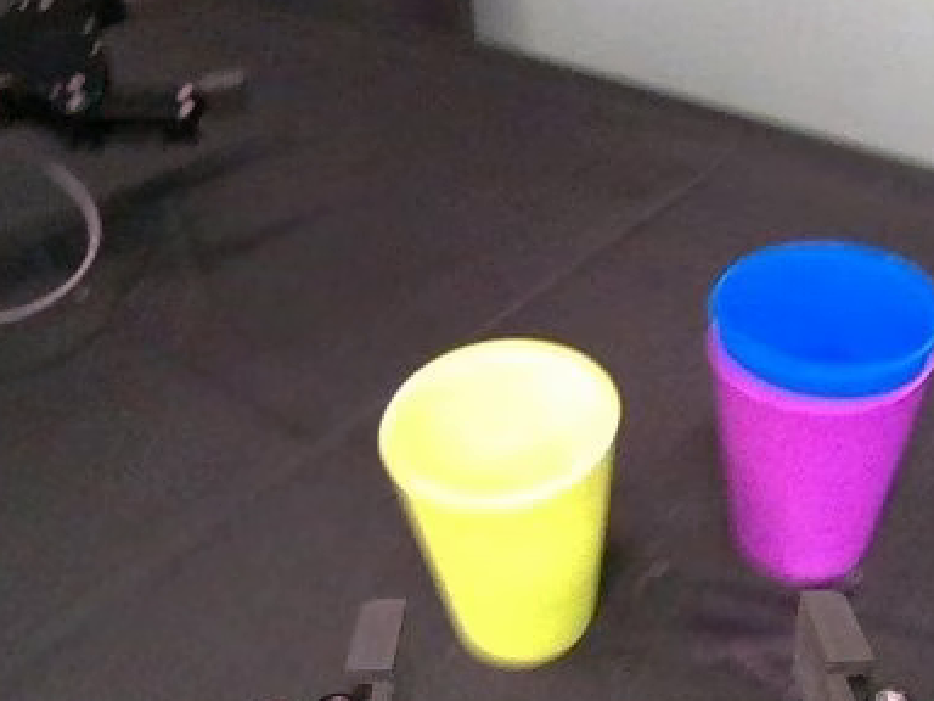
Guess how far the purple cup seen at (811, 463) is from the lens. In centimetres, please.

Roughly 26.7 centimetres.

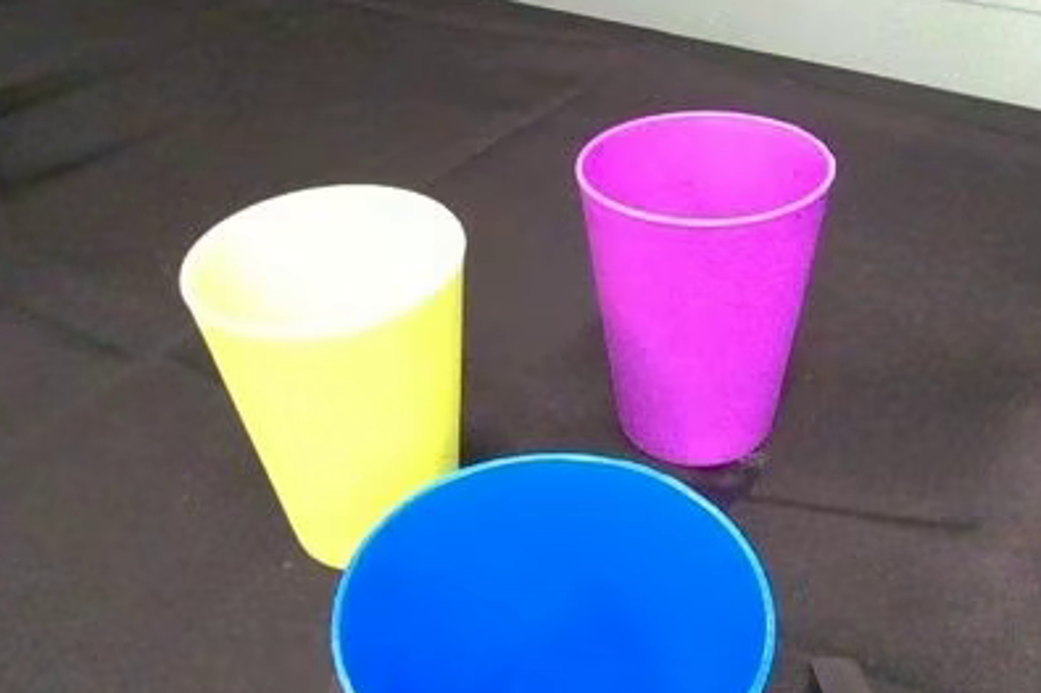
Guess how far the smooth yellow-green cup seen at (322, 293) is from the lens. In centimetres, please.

Roughly 26.4 centimetres.

